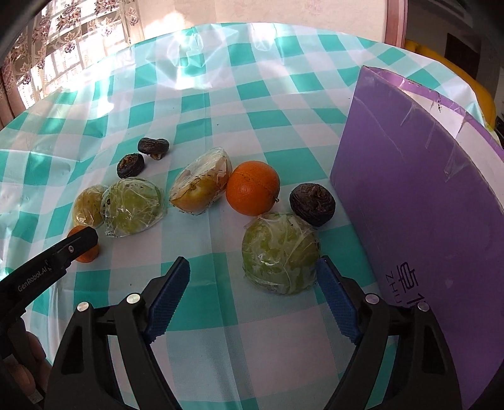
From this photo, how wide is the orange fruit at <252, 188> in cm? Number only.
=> 3.8
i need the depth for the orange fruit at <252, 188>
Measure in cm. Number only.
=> 13.7
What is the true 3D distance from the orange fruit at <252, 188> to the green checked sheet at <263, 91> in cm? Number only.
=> 28.3
